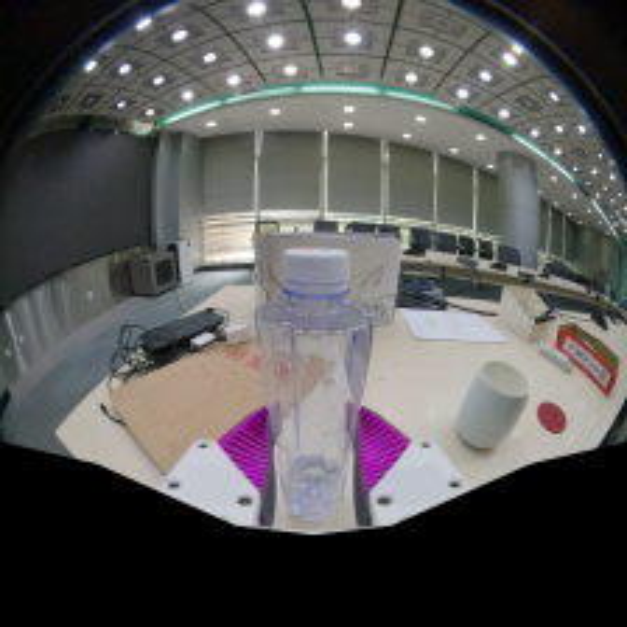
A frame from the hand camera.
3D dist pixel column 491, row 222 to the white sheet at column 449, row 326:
676 cm
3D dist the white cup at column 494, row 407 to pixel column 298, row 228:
507 cm
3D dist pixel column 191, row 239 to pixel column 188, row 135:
220 cm
